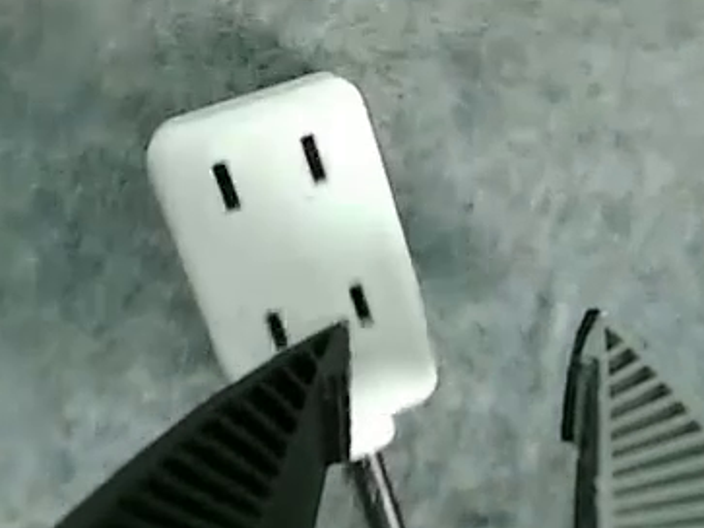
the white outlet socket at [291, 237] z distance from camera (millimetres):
127
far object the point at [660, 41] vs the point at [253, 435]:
point at [660, 41]
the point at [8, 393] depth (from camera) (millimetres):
139
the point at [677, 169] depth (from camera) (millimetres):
141
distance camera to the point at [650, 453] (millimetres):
97
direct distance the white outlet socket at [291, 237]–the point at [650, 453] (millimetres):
57
